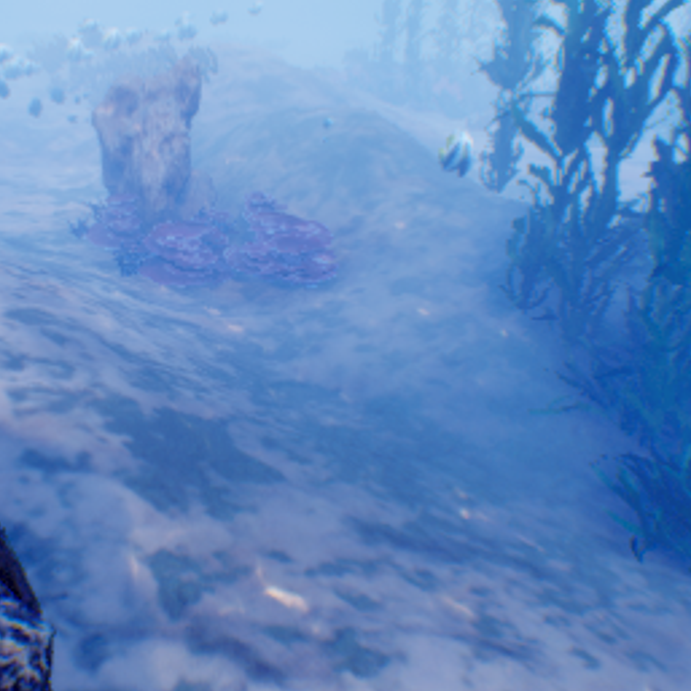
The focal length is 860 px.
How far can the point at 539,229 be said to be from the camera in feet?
35.1

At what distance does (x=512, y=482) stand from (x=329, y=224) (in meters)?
6.16

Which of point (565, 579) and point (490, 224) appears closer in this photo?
point (565, 579)

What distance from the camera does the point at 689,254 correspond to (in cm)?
803

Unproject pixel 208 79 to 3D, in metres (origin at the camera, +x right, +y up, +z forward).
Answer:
(-3.33, 6.41, 19.87)

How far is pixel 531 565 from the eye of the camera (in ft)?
21.1

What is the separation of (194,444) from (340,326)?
15.6ft

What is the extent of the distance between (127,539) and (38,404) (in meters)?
1.46

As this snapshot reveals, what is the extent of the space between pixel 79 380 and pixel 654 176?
5.78 m

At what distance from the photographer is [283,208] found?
13.5 meters

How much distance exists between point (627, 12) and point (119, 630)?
7609 millimetres

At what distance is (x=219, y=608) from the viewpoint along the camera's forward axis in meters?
4.73

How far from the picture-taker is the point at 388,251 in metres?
12.2

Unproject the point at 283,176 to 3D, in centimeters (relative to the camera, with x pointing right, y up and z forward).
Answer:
(-109, 287, 1420)

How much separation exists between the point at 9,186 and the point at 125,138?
16.7 feet

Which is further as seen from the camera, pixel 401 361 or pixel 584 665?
pixel 401 361

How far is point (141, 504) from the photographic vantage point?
5297mm

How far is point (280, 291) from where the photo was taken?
11919 mm

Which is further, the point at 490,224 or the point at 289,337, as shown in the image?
the point at 490,224

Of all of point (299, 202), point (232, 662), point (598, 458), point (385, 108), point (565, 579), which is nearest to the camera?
point (232, 662)

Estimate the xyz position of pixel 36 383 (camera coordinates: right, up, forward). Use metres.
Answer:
(-2.32, -0.27, 6.17)

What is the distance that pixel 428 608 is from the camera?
5346 millimetres

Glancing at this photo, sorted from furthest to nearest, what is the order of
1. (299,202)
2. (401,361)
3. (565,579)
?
(299,202) > (401,361) > (565,579)
